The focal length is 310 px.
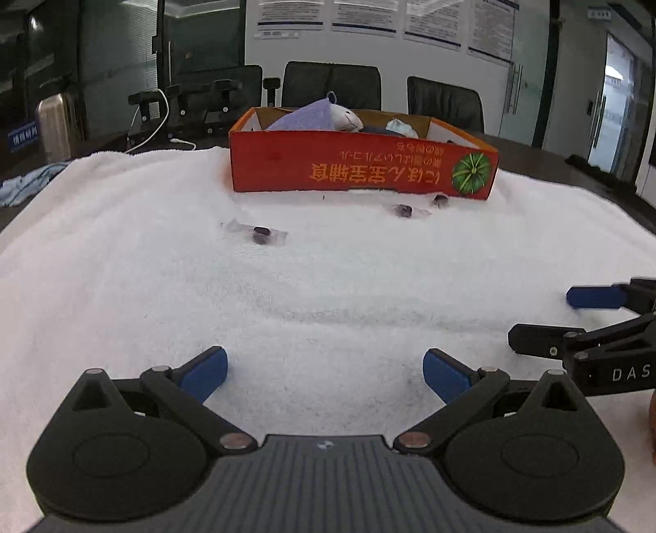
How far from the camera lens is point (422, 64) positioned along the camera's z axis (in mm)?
2285

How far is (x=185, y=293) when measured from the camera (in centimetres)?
18.6

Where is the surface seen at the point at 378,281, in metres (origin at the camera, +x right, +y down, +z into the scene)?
(0.035, 0.004, 0.208)

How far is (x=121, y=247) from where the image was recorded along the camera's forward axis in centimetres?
22.5

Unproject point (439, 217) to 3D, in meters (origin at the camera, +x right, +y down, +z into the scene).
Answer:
(0.116, -0.061, 0.299)

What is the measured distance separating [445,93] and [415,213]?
1.574m

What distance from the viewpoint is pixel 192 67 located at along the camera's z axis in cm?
221.3

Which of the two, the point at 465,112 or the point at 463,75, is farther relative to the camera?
the point at 463,75

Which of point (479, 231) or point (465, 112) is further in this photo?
point (465, 112)

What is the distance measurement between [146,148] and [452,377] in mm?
691

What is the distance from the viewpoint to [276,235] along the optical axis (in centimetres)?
24.8

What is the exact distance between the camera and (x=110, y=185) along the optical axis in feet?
1.121

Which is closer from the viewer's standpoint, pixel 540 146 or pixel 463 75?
pixel 463 75

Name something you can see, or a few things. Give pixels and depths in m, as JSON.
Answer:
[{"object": "pale plush", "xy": [349, 118], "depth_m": 0.364}, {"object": "white towel", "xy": [328, 287], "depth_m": 0.200}, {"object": "purple cloth", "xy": [305, 118], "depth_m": 0.353}]

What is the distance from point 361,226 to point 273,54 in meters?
2.808

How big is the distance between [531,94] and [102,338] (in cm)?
380.0

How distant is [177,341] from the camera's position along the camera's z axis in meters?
0.155

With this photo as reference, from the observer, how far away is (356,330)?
0.565 feet
